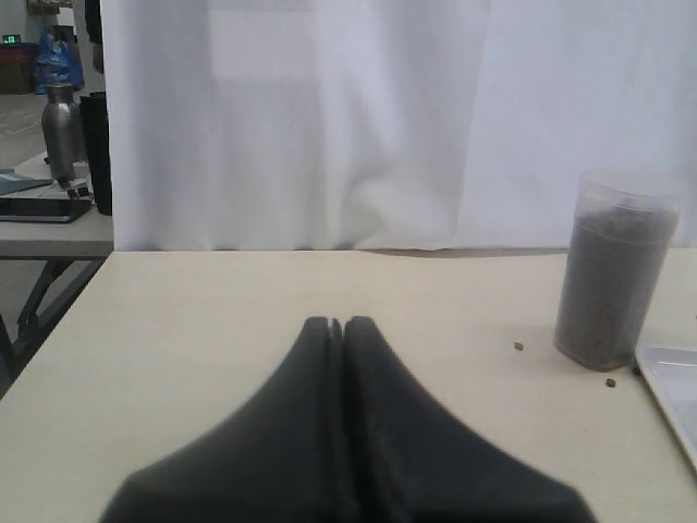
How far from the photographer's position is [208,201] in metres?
0.72

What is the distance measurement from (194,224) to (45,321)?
0.57m

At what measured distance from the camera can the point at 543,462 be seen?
40.9 centimetres

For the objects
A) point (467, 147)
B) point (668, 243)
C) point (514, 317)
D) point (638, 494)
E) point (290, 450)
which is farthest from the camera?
point (467, 147)

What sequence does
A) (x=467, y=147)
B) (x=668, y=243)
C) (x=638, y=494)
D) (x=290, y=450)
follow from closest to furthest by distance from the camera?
(x=290, y=450) → (x=638, y=494) → (x=668, y=243) → (x=467, y=147)

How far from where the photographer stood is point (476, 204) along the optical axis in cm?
72.2

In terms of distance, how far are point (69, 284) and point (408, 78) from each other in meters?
0.87

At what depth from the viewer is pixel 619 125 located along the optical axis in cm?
70.1

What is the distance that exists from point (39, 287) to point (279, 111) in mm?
718

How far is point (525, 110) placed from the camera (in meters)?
0.68

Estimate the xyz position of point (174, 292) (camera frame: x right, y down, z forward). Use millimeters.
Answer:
(-206, 67, 643)

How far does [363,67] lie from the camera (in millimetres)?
652

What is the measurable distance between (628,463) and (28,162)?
1.24 metres

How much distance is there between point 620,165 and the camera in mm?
722

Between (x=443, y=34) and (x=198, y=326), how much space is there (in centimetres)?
43.5

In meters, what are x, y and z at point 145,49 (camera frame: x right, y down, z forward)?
(-0.237, -0.220, 0.636)

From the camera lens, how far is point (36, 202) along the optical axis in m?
0.94

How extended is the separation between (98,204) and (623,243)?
818 mm

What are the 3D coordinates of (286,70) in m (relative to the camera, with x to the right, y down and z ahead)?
(-0.073, -0.202, 0.651)

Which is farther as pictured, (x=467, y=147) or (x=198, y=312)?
(x=467, y=147)

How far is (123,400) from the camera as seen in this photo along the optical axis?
46.6 centimetres

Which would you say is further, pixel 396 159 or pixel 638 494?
pixel 396 159

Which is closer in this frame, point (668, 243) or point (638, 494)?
point (638, 494)
